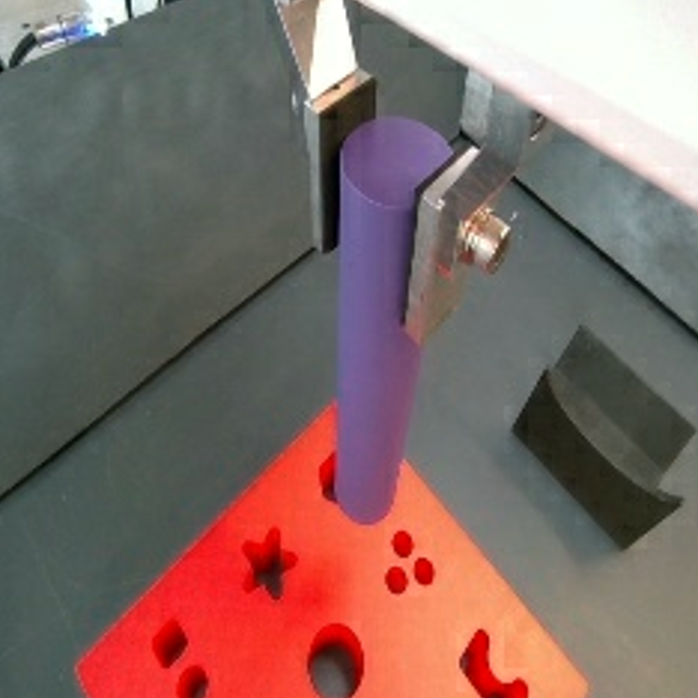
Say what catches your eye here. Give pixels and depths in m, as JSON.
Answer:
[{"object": "peg", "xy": [377, 323], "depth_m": 0.156}]

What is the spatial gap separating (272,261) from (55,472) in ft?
0.782

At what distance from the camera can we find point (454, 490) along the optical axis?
399mm

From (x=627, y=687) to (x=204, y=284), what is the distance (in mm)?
427

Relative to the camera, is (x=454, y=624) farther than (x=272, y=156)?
No

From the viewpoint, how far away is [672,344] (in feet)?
1.636

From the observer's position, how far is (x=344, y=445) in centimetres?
21.5

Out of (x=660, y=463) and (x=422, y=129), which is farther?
(x=660, y=463)

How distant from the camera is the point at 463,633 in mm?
301

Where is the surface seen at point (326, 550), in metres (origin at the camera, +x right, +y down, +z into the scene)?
(-0.015, 0.104, 0.318)

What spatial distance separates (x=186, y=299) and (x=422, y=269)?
1.136 feet

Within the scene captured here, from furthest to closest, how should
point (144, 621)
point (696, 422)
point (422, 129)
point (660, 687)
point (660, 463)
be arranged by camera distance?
1. point (696, 422)
2. point (660, 463)
3. point (660, 687)
4. point (144, 621)
5. point (422, 129)

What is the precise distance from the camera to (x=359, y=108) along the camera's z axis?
0.144 m

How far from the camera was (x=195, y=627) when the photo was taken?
0.290 metres

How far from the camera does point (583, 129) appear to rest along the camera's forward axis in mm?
68

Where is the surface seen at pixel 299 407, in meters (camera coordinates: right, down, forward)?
(-0.044, 0.039, 0.422)

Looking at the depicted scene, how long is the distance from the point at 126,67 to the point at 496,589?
1.374ft

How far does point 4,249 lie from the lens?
0.352 meters
